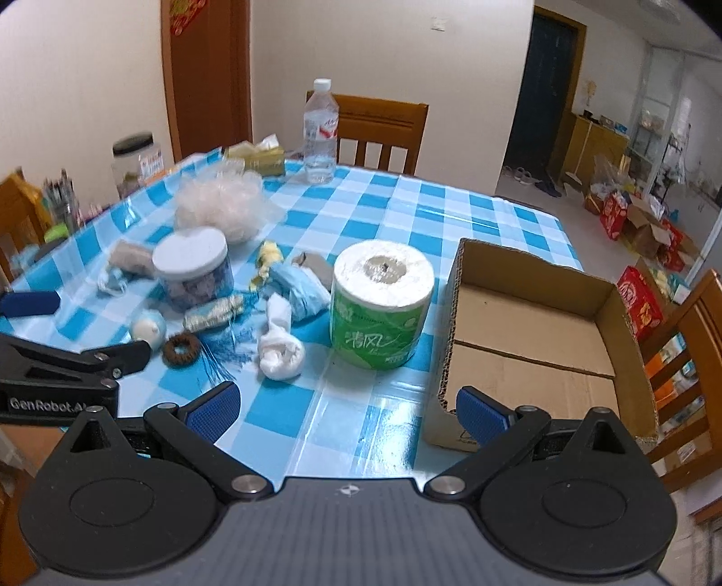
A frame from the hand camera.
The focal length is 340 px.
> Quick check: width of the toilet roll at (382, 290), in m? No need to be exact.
0.09 meters
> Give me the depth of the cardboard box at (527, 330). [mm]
381 millimeters
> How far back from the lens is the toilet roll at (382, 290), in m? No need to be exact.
0.29 meters
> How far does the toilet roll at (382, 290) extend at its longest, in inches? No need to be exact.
5 inches
